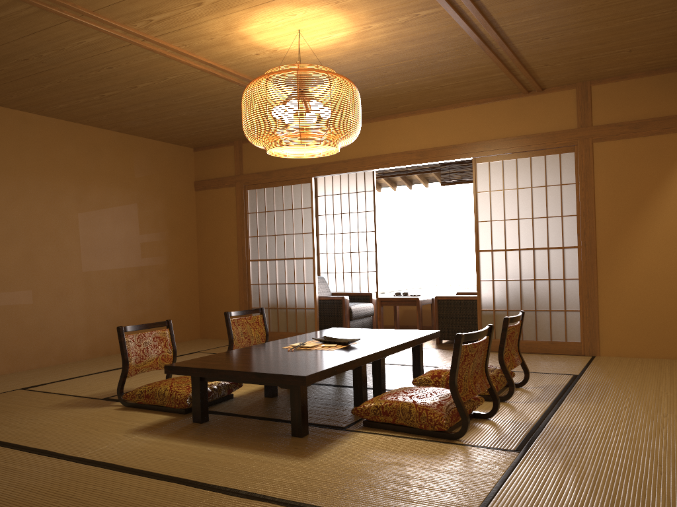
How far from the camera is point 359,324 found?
7337 mm

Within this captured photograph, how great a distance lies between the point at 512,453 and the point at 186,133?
5.40 meters

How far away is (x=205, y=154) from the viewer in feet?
24.9

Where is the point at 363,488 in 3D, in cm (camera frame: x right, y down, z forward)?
(10, 91, 239)

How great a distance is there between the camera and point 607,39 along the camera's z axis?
4.30 m

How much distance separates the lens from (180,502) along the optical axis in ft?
7.57

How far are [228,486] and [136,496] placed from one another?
0.37m

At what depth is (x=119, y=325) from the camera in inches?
259

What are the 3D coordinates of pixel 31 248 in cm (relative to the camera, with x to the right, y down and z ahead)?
(-298, -16, 570)

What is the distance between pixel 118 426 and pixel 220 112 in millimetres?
3524

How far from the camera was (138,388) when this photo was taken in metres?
3.91

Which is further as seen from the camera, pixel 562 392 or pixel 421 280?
pixel 421 280

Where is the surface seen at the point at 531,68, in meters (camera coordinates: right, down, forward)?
(1.62, -1.65, 4.91)

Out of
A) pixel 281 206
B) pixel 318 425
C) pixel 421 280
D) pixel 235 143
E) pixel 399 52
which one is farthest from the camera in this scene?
pixel 421 280

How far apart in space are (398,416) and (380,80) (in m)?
3.11

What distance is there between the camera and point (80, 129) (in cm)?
621

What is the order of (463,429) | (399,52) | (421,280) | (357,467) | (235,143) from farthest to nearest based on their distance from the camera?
(421,280) > (235,143) > (399,52) > (463,429) > (357,467)

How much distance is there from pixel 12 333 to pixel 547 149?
5325 millimetres

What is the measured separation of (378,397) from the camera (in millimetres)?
3330

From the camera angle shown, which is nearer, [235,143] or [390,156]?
[390,156]

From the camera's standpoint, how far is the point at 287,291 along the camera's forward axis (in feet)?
32.8

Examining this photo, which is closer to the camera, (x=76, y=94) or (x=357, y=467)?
(x=357, y=467)

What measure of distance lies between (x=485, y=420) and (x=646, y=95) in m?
3.47
